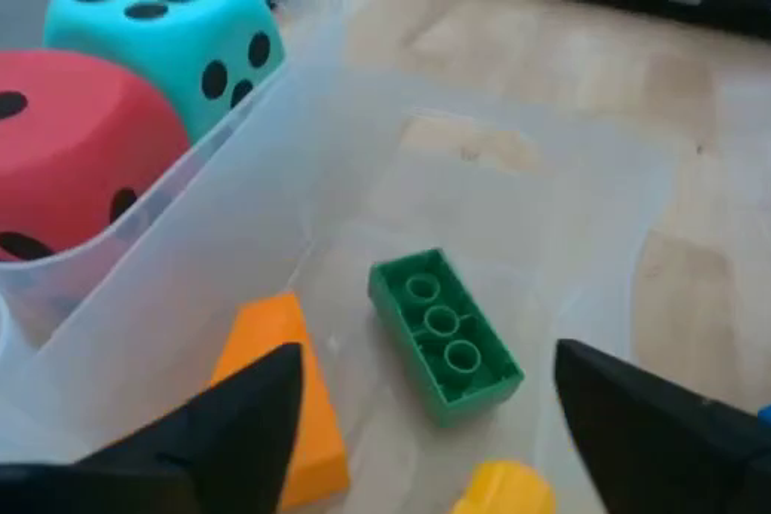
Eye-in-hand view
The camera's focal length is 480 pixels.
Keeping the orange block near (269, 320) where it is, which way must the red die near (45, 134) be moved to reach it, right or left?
right
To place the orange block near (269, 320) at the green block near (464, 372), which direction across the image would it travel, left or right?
right
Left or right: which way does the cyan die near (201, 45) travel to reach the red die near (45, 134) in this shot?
left
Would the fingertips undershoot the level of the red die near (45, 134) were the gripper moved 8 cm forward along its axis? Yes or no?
no
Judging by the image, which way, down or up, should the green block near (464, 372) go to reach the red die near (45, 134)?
up
